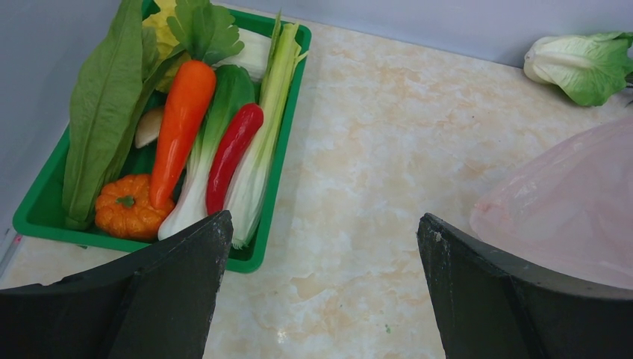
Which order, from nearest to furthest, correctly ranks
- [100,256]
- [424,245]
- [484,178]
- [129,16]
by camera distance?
[424,245]
[129,16]
[100,256]
[484,178]

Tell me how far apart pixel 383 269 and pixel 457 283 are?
31.6cm

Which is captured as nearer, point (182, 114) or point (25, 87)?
point (182, 114)

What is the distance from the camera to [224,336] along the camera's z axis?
1.147 ft

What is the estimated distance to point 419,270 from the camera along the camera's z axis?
41.5 cm

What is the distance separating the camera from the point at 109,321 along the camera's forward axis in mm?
66

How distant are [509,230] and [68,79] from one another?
0.59 metres

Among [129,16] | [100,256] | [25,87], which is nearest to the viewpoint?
[129,16]

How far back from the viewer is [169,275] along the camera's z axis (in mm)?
92

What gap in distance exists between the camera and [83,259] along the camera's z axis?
1.178ft

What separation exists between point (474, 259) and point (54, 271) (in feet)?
1.41

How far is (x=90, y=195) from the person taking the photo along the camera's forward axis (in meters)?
0.35

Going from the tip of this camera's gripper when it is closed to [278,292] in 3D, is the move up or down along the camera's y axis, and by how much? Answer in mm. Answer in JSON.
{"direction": "down", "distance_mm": 113}

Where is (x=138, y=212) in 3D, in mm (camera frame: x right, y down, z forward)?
(-193, 34, 337)

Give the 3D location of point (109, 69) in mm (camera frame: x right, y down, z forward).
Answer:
(-224, -116, 337)

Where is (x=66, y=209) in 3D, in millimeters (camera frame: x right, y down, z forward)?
(-279, 33, 347)

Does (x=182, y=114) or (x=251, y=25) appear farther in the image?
(x=251, y=25)

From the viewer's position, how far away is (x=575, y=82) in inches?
21.75

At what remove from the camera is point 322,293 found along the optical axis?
384 mm

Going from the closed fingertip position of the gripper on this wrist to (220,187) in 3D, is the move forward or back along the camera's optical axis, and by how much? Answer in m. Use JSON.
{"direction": "forward", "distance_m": 0.206}

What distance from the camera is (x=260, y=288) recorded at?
37.7 cm

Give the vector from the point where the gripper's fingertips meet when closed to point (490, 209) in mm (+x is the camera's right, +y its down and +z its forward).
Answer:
(160, 8, 154)

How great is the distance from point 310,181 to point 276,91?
12.7 cm

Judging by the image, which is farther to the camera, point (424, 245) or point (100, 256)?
point (100, 256)

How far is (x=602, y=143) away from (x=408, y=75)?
346mm

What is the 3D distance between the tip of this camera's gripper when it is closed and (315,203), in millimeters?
284

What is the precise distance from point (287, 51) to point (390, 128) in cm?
19.5
